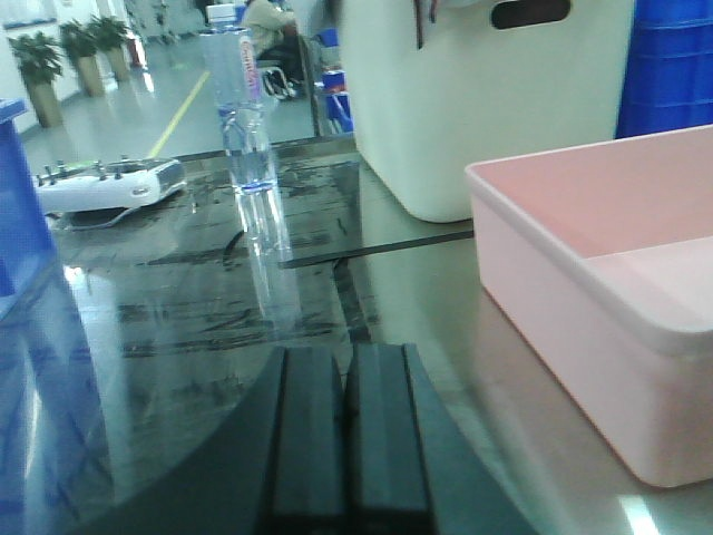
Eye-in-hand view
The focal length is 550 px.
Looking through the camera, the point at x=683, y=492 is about 26.4 cm away.
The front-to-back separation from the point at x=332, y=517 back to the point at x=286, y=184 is 66.3 cm.
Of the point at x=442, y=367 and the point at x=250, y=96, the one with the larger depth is the point at x=250, y=96.
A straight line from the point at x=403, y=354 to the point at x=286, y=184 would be 64.3 cm long.
